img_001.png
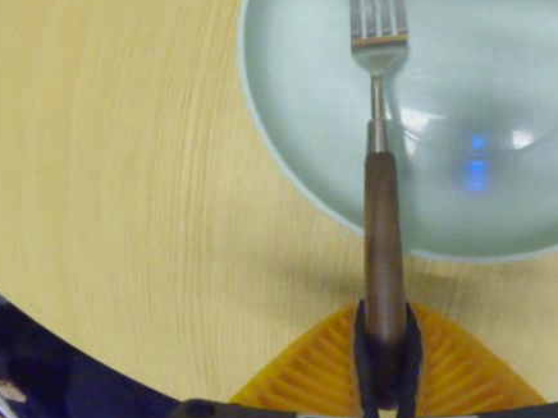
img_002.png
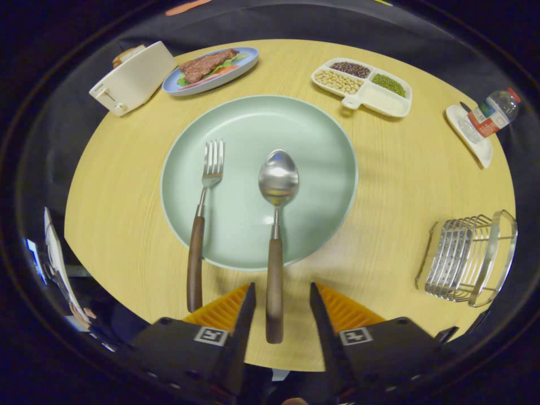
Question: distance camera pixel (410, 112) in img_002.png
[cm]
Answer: 18.7 cm

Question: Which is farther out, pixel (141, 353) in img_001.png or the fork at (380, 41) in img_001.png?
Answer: pixel (141, 353) in img_001.png

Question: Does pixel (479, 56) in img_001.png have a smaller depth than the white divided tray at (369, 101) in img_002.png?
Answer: yes

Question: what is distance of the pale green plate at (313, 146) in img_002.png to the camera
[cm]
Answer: 18.4 cm

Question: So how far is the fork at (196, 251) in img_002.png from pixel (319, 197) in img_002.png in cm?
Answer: 12.7 cm

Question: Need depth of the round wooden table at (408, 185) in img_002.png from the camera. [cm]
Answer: 16.6 cm

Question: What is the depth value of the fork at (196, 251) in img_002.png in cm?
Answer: 14.2 cm

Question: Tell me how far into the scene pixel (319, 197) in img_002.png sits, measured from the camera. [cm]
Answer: 17.0 cm

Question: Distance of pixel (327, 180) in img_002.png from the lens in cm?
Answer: 17.2 cm

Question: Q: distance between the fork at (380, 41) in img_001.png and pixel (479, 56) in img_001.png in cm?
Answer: 4.3 cm

